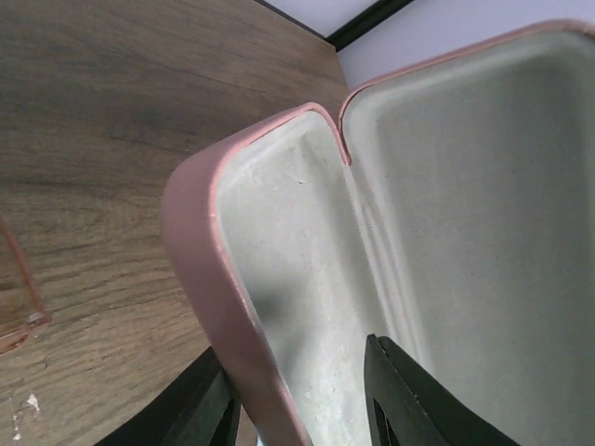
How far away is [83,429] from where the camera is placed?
230 mm

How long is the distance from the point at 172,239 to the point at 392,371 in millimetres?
51

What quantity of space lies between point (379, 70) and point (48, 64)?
0.625 m

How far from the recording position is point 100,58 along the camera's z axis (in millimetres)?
320

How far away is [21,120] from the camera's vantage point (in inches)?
10.05

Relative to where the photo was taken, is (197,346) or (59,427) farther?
(197,346)

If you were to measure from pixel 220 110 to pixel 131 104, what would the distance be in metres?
0.113

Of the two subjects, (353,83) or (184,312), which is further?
(353,83)

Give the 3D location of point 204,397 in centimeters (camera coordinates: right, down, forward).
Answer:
(-1.7, 3.0, 6.4)

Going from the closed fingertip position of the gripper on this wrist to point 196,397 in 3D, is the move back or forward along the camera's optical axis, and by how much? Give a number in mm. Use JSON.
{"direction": "back", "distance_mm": 33}

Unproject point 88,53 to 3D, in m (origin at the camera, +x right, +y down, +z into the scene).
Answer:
(-0.184, -0.150, 0.312)

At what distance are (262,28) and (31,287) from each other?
48.2cm

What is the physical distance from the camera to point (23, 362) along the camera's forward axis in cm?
21.7

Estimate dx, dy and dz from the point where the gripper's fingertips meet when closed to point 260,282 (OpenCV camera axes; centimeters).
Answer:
(-1.3, -1.8, 1.5)

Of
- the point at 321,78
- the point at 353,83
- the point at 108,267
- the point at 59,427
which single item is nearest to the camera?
the point at 59,427

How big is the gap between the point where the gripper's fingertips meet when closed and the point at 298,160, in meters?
0.066

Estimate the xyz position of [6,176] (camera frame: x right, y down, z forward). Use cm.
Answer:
(-19.5, -3.3, 23.9)

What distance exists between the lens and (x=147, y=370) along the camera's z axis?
27.2 cm

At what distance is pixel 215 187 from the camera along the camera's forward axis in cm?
7.2

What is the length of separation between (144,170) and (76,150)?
0.182ft

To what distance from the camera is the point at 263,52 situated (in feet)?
1.747

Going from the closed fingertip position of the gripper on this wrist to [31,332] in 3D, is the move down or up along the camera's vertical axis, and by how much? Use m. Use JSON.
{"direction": "down", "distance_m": 0.031}

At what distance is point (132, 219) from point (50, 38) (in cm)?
15.9

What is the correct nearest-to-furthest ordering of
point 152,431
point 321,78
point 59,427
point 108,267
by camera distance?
1. point 152,431
2. point 59,427
3. point 108,267
4. point 321,78

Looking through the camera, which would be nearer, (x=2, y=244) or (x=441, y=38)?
(x=2, y=244)

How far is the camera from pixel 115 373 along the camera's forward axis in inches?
10.00

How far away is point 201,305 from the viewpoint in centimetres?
7.5
